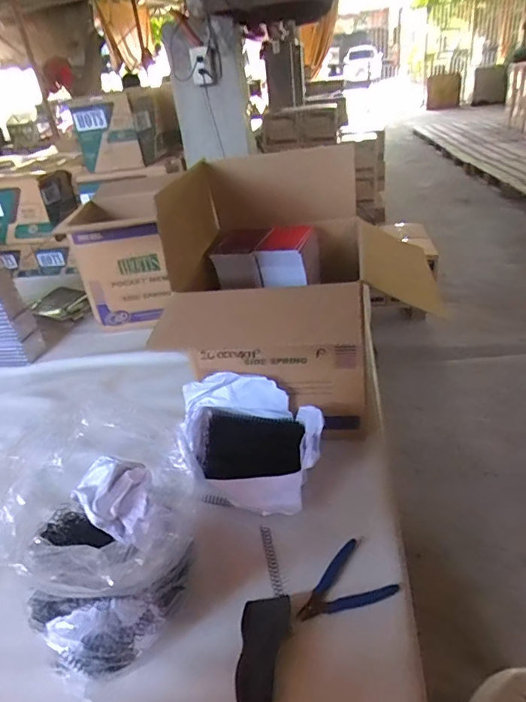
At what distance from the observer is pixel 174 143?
6.601 ft

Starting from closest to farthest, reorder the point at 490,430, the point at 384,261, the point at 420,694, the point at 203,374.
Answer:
1. the point at 420,694
2. the point at 203,374
3. the point at 384,261
4. the point at 490,430

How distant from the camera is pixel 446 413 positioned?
1928 mm

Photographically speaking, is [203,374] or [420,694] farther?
[203,374]

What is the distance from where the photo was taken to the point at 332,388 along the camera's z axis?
0.76 metres

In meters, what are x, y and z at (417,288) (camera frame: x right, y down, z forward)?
(0.331, -0.133, 1.013)

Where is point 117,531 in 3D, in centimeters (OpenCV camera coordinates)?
(-16.2, 20.1, 52.7)

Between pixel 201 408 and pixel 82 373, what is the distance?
1.425 feet

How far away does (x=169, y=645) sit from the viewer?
1.790 feet

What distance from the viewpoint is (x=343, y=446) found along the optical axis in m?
0.82

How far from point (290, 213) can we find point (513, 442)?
139.2 cm

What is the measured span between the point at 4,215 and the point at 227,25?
123.0 centimetres

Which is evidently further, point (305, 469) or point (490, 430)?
point (490, 430)

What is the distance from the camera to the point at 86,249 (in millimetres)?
1096

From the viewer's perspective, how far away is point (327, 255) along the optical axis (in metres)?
0.93

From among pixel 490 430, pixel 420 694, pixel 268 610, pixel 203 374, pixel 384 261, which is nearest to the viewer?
pixel 420 694

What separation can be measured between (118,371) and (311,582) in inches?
24.77

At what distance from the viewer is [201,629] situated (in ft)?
1.83

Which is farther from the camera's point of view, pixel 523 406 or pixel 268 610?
pixel 523 406

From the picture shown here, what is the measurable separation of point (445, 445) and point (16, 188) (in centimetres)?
203.5

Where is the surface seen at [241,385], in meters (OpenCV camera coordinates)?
(-0.034, 0.056, 0.752)

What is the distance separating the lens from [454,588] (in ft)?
4.59

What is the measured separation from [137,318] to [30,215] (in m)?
1.21
